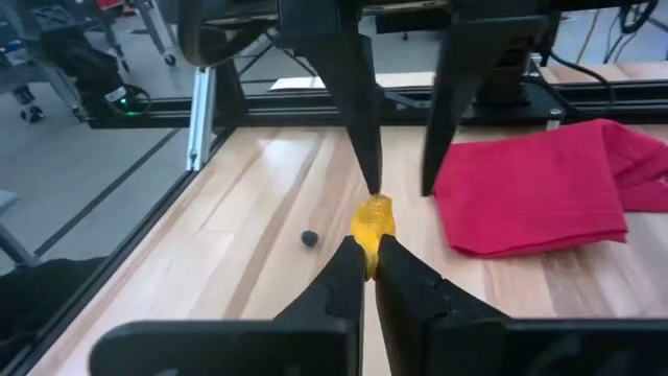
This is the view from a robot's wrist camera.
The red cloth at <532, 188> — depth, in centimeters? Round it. Roughly 29 cm.
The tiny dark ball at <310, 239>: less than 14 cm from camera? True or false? false
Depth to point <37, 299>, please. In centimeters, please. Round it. Close to 58 cm.
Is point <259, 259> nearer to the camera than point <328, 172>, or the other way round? Point <259, 259> is nearer.
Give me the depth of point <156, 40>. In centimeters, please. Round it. Somewhere near 365 cm.
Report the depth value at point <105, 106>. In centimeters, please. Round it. Point <105, 106> sits about 55 cm away.
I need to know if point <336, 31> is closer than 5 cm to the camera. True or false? false
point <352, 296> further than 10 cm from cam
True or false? false
